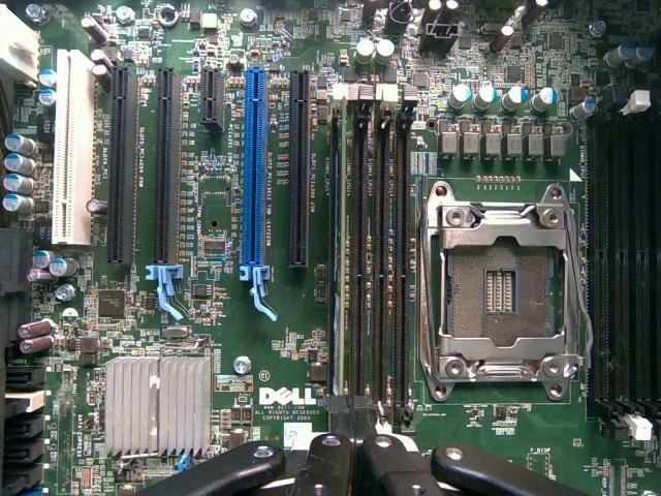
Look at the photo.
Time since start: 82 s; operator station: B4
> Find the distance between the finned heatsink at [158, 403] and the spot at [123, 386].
17 millimetres
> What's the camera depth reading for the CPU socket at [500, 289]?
194 millimetres
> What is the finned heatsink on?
The finned heatsink is on the green circuit board.
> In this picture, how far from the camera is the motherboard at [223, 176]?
194 millimetres
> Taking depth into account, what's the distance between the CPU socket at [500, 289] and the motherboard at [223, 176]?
143 millimetres
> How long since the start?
82 s
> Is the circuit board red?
No, it's green.
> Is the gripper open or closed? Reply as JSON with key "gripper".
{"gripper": "closed"}
